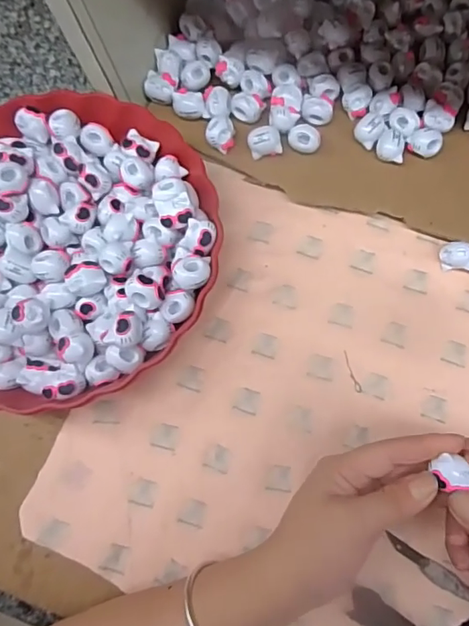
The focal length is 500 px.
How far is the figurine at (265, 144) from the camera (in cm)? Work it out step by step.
Opposite edges: (248, 145), (281, 137)
Actual size ~ 2.7 cm
Size in the image = sqrt((281 - 248)**2 + (145 - 137)**2) = 34 px
Distance = focal length * actual size / size in the image = 500 * 2.7 / 34 = 39.7 cm
